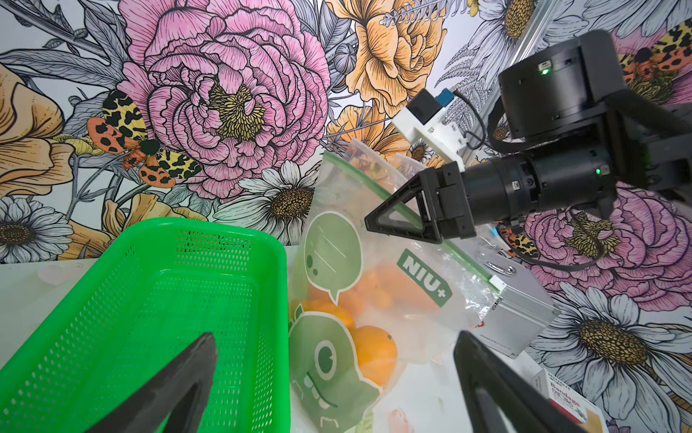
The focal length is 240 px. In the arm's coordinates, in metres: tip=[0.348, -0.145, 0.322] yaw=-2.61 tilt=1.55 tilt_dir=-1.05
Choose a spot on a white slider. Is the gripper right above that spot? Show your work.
White slider: pixel (498, 282)
Going straight down, the gripper lands: below the image
Gap right in the image ≈ 0.186 m
Gap up in the image ≈ 0.127 m
Image right, in the arm's axes = (cos(yaw), sin(yaw)) = (cos(-2.61), sin(-2.61)) = (-0.862, -0.507)
Image up, in the arm's axes = (-sin(yaw), cos(yaw)) = (0.507, -0.862)
Move = gap right · image right + gap up · image up = 0.186 · (-0.862, -0.507) + 0.127 · (0.507, -0.862) = (-0.096, -0.204) m
Goal = tip + move = (0.348, -0.145) + (-0.096, -0.204) = (0.252, -0.349) m
Length of the move = √((-0.096)² + (-0.204)²) = 0.225 m
Lined up (within 0.02 m)? 0.225 ≥ 0.02, so no
